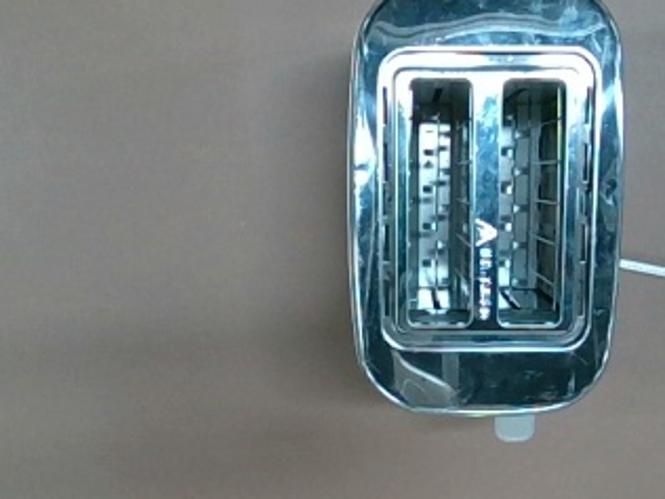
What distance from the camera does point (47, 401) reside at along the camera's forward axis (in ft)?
2.225

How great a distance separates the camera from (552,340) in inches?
18.15

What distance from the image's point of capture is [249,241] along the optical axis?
655mm

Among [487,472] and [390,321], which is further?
[487,472]

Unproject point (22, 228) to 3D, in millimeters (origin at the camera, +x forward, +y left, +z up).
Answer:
(668, 244, 15)

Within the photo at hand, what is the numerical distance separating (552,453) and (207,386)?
0.288 metres

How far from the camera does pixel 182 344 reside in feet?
2.184

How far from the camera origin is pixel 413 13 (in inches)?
17.97

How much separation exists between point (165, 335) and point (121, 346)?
37mm

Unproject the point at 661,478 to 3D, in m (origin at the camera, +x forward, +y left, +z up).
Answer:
(0.642, -0.273, -0.190)

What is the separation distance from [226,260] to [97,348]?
128 millimetres

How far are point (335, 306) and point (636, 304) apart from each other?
0.241 m

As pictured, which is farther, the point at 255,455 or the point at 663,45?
the point at 255,455

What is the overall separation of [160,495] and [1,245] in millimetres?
239

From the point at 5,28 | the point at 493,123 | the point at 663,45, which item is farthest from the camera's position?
the point at 5,28

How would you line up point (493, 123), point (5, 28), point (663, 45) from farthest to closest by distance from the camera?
1. point (5, 28)
2. point (663, 45)
3. point (493, 123)

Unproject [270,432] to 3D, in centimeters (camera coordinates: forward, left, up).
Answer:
(66.6, 5.0, -15.1)

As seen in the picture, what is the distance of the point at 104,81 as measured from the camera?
0.654 m

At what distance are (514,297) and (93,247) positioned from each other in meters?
0.352

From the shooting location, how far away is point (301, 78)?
0.641 m

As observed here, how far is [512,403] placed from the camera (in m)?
0.464

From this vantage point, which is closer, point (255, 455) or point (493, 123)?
point (493, 123)

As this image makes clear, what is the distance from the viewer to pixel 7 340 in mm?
676
